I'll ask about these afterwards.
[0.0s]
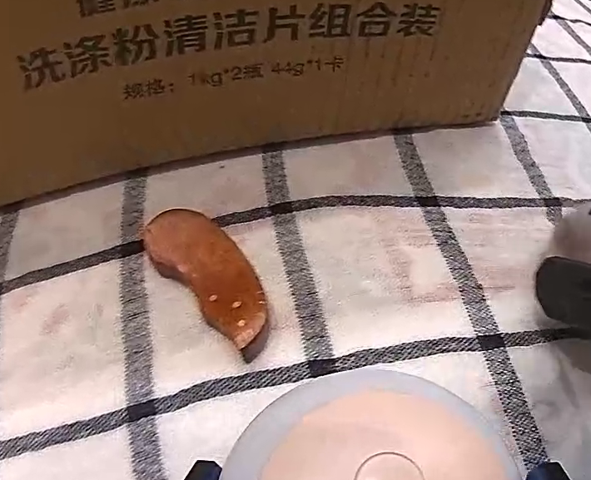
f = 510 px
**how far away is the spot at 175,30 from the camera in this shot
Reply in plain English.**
Maybe 5.6 inches.

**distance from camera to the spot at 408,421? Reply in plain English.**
About 3.8 inches from the camera.

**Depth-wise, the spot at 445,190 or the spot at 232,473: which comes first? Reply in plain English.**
The spot at 232,473.

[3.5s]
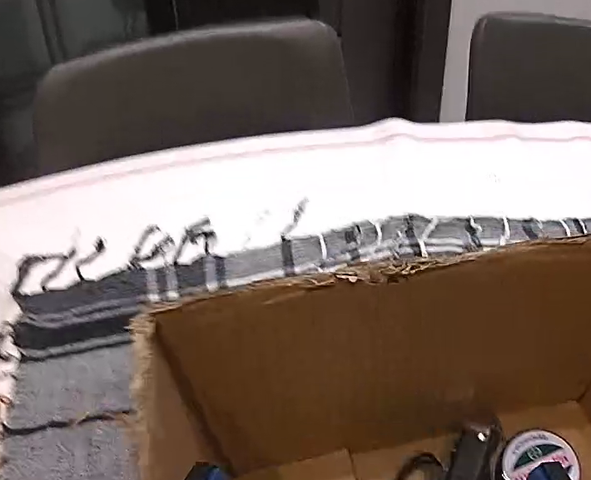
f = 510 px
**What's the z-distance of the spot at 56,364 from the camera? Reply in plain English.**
Roughly 13.7 inches.

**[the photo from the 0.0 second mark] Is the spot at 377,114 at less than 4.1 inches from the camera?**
no

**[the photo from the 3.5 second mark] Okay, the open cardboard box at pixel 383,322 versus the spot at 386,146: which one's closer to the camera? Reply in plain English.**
The open cardboard box at pixel 383,322 is the nearer one.

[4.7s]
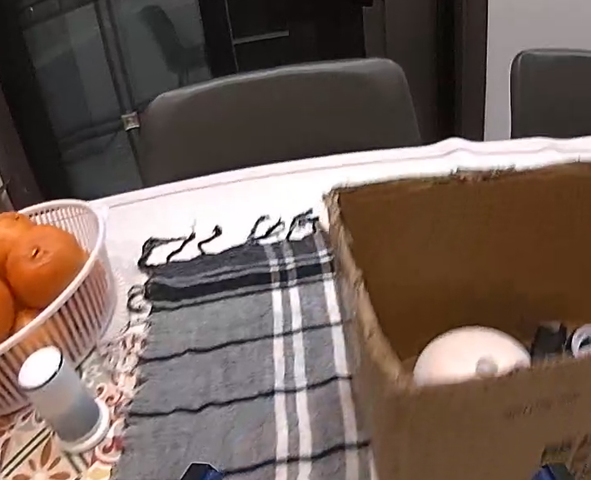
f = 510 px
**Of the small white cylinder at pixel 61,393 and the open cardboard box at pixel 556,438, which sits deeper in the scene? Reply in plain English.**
The farther one is the small white cylinder.

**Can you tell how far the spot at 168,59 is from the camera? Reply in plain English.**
58.1 inches, roughly.

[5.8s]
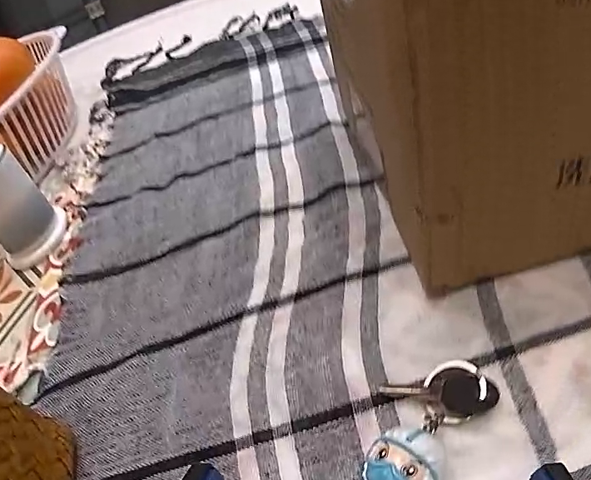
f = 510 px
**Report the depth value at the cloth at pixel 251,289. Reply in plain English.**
Its depth is about 9.2 inches.

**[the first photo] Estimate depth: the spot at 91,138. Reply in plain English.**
The depth is 6.4 inches.

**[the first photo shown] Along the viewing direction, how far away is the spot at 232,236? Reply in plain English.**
I'd estimate 6.6 inches.

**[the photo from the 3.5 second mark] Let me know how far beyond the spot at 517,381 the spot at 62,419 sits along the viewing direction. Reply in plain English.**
2.5 inches more distance.

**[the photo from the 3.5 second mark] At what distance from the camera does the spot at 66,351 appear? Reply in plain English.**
Estimated at 14.0 inches.

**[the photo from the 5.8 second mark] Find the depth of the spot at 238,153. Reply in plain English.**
I'd say 12.2 inches.

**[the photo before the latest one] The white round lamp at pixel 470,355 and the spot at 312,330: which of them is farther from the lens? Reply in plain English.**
The spot at 312,330 is further away.

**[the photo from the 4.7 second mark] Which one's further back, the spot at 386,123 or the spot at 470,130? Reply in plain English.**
the spot at 470,130

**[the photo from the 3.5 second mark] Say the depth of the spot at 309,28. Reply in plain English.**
It's roughly 20.7 inches from the lens.

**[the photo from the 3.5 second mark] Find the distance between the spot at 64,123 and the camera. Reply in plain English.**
About 21.3 inches.

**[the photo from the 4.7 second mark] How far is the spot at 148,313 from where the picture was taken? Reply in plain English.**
Depth: 18.0 inches.

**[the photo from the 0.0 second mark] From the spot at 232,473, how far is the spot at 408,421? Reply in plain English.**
1.5 inches

